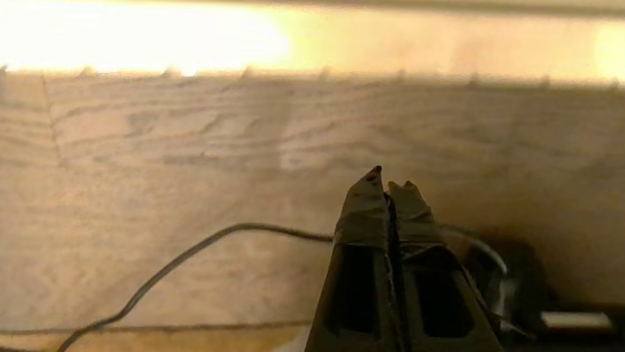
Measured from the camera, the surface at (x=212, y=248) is 24.6 inches away.
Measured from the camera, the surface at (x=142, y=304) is 25.6 inches away.
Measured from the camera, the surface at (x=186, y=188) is 23.4 inches away.
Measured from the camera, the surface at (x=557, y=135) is 22.9 inches away.
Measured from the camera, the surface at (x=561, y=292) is 25.5 inches away.
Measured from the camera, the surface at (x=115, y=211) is 23.8 inches away.
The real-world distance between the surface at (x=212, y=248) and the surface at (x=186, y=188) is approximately 3.4 inches.
